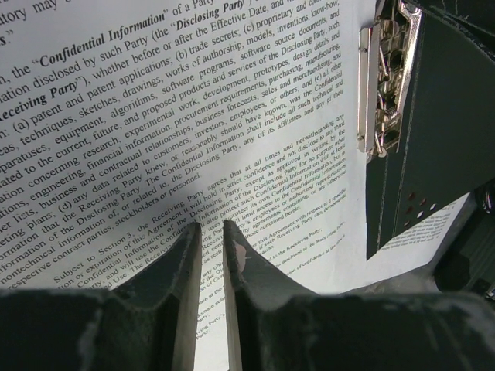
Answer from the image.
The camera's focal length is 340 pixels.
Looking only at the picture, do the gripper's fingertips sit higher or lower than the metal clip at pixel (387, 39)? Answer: lower
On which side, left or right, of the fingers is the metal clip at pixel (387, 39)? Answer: right
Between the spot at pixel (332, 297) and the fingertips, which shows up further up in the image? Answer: the fingertips
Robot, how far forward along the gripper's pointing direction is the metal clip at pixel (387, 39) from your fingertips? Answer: 3.0 in
